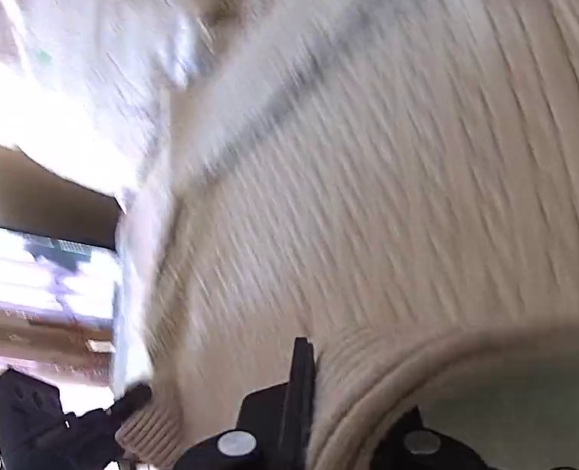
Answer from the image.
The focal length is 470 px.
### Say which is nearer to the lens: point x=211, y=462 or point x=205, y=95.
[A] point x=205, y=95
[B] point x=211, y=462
B

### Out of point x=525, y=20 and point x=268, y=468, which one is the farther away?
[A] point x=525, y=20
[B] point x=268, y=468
A

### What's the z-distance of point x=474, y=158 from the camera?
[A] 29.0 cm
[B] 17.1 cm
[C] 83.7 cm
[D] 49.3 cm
B

